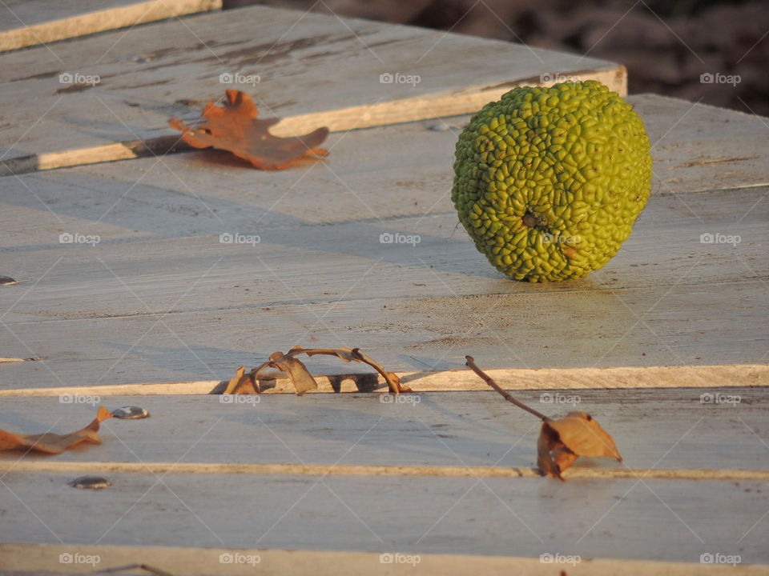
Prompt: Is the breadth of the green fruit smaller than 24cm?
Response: yes

